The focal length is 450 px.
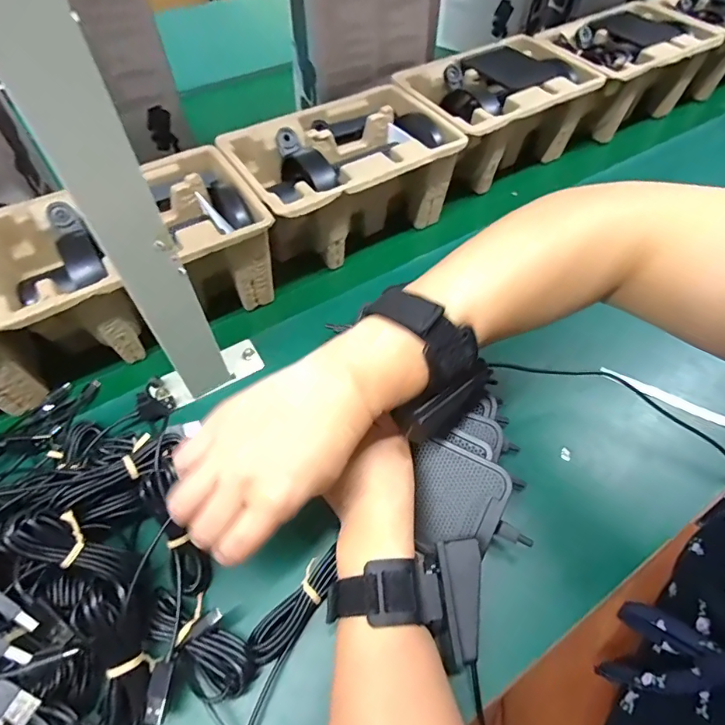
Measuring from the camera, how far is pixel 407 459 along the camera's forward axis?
308 millimetres

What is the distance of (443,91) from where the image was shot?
548 millimetres

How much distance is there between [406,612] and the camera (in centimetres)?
26.1

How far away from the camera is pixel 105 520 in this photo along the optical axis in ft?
1.042

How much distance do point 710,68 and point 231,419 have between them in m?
0.860

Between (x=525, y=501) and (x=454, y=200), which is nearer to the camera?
(x=525, y=501)

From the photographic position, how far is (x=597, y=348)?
431mm

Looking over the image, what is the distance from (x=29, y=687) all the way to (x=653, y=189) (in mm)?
450

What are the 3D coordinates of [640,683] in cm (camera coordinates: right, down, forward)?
(14.1, 16.3, 23.0)

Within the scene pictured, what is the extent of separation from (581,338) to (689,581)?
0.232 m

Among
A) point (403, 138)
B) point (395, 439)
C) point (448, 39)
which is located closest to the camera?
point (395, 439)

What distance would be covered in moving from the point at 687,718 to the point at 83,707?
32.0cm

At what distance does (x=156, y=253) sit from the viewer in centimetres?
28.3

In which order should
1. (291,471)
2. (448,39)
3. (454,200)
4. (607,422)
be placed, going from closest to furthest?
1. (291,471)
2. (607,422)
3. (454,200)
4. (448,39)

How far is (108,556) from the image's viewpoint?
29.7 centimetres

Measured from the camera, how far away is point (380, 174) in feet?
1.462

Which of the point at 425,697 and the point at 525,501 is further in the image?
the point at 525,501

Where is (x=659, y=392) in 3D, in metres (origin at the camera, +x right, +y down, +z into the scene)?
(0.271, 0.027, 0.414)

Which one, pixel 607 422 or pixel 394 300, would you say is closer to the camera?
pixel 394 300

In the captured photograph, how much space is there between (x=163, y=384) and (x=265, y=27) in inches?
33.58

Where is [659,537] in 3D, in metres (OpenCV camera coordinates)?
(0.255, 0.151, 0.390)

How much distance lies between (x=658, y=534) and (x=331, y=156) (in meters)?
0.490

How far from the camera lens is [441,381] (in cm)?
26.3
